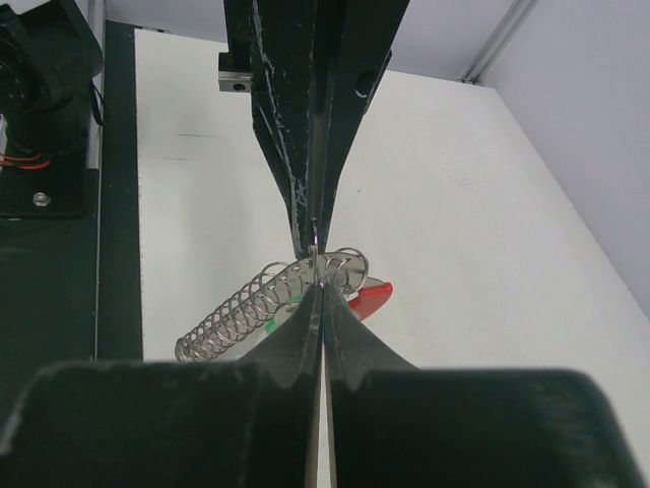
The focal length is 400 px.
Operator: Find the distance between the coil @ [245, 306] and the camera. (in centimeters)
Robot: ~21.2 centimeters
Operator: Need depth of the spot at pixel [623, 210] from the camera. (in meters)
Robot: ~0.621 meters
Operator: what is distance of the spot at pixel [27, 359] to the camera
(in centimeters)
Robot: ~30.6 centimeters
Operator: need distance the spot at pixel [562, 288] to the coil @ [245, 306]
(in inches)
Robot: ~20.7 inches
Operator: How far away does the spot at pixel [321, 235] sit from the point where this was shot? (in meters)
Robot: ~0.180 meters
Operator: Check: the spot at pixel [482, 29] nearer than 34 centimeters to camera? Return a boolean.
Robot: false
